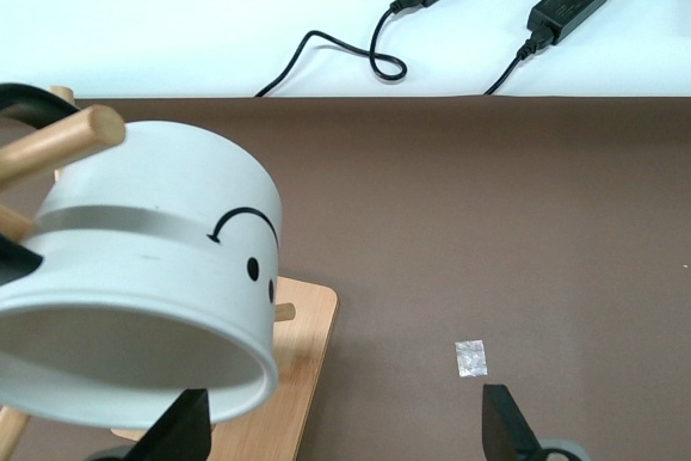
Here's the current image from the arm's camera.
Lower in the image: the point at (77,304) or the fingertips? In the image, the fingertips appear lower than the point at (77,304).
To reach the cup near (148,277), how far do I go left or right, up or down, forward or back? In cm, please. The TCP reaches the cup near (148,277) after a tool-frame translation of 5.3 cm to the left, 5.0 cm up and 3.3 cm back.
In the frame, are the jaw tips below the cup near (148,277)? Yes.
